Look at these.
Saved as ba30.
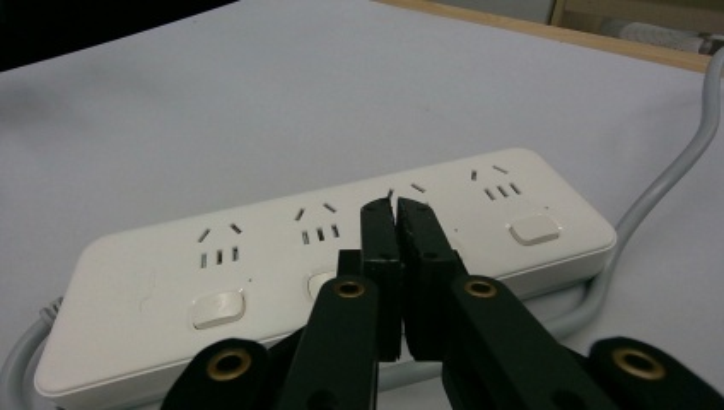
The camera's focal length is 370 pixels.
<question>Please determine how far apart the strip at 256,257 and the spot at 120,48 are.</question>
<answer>approximately 396 mm</answer>
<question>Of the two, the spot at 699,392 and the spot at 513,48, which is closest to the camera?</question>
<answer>the spot at 699,392</answer>
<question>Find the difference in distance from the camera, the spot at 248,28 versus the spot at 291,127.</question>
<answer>approximately 161 mm</answer>
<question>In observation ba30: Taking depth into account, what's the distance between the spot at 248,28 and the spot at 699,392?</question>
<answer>approximately 476 mm</answer>
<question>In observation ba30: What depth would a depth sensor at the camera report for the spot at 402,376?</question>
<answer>approximately 135 mm</answer>
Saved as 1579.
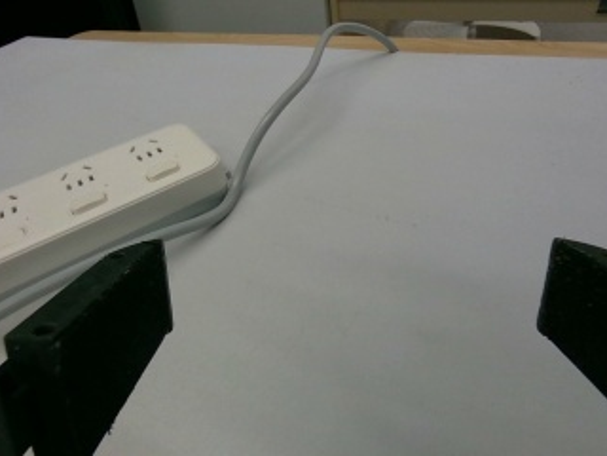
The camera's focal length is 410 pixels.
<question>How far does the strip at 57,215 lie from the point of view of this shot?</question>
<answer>approximately 217 mm</answer>
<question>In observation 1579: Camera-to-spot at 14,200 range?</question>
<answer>approximately 233 mm</answer>
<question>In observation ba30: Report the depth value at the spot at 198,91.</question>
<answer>approximately 318 mm</answer>
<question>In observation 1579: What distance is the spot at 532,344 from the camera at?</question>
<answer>approximately 157 mm</answer>
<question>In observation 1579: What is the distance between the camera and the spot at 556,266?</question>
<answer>approximately 86 mm</answer>
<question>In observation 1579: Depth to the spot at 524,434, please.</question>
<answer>approximately 135 mm</answer>
